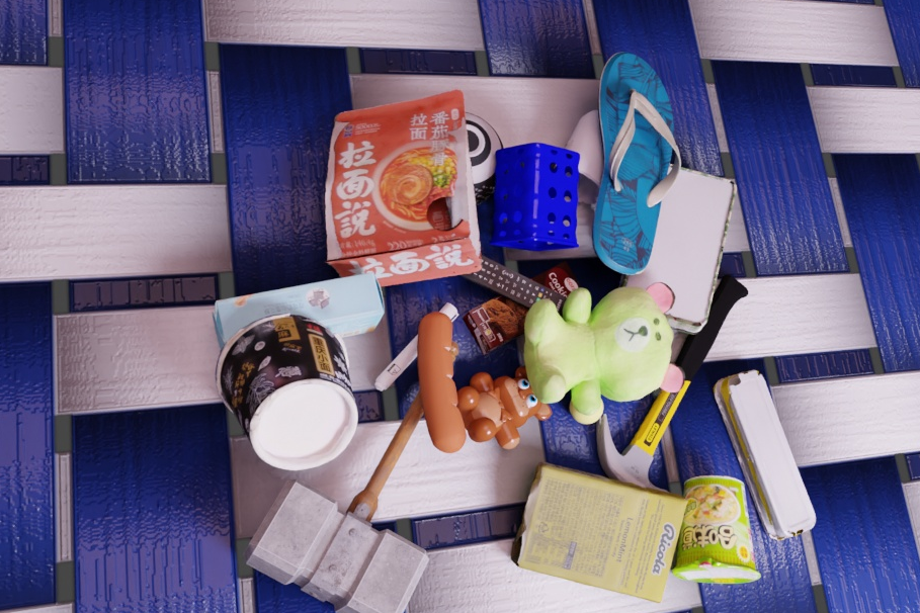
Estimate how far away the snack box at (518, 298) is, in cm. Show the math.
Opposite edges: (464, 277), (571, 277)
Physical span across the view: about 12.8 cm
Span in the image = 571 - 464 = 107 px
Focal length: about 930 px
Depth = focal length * physical span / span in the image = 930 * 12.8 / 107 = 111.3 cm
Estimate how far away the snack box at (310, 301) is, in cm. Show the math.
Opposite edges: (215, 329), (383, 300)
Physical span across the view: about 18.4 cm
Span in the image = sqrt((383 - 215)^2 + (329 - 300)^2) = 170 px
Depth = focal length * physical span / span in the image = 930 * 18.4 / 170 = 100.7 cm
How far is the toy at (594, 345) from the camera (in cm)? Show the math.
Opposite edges: (526, 373), (682, 373)
Physical span across the view: about 18.0 cm
Span in the image = 682 - 526 = 156 px
Depth = focal length * physical span / span in the image = 930 * 18.0 / 156 = 107.3 cm
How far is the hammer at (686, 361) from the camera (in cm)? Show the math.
Opposite edges: (725, 275), (626, 483)
Physical span across the view: about 28.6 cm
Span in the image = sqrt((725 - 626)^2 + (483 - 275)^2) = 230 px
Depth = focal length * physical span / span in the image = 930 * 28.6 / 230 = 115.6 cm
